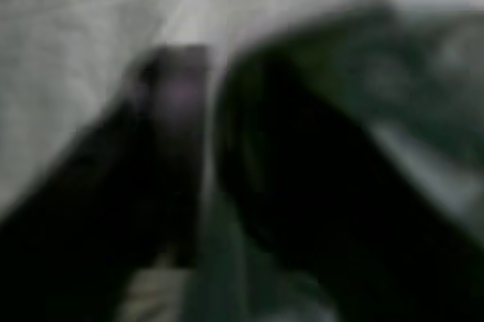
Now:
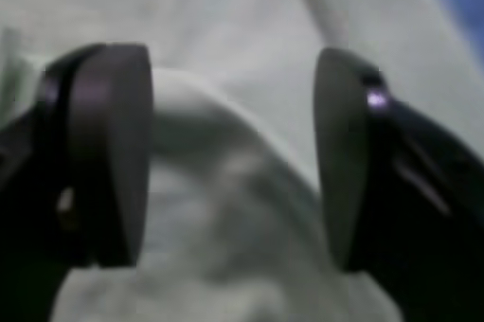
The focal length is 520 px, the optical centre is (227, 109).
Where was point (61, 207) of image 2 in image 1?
on the gripper
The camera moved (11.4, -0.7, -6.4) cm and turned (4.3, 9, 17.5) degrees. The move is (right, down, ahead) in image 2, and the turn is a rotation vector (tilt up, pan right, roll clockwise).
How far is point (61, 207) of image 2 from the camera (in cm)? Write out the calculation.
In image 1: it moves with the camera, so can't triangulate
Depth by eye: about 8.7 cm
